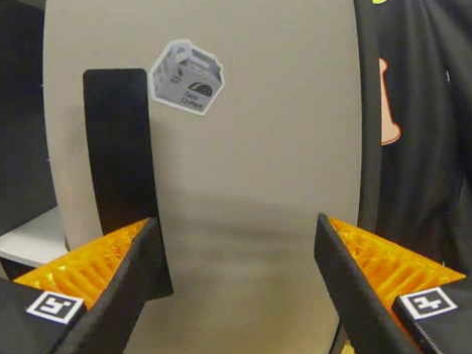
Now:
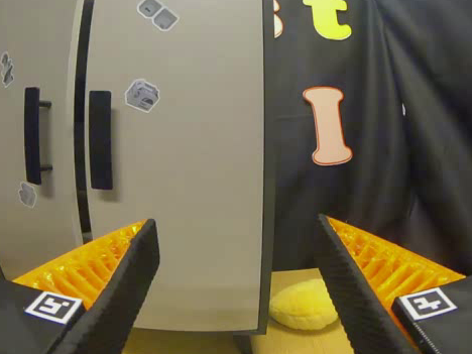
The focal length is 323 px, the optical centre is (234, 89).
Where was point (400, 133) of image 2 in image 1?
[448, 109]
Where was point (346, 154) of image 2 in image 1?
[395, 133]
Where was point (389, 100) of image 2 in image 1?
[434, 71]
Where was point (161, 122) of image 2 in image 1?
[211, 118]
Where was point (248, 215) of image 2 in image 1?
hidden
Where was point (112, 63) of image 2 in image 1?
[123, 28]
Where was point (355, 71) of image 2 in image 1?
[396, 38]
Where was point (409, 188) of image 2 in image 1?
[458, 171]
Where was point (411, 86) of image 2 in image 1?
[459, 55]
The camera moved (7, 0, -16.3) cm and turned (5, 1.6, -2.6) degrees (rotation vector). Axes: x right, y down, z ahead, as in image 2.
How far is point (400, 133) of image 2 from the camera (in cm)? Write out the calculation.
In image 1: (448, 109)
Lens distortion: too large to triangulate
Depth ~ 110.7 cm
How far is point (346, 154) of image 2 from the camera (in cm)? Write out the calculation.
In image 1: (395, 133)
Lens distortion: too large to triangulate
Depth ~ 113.2 cm
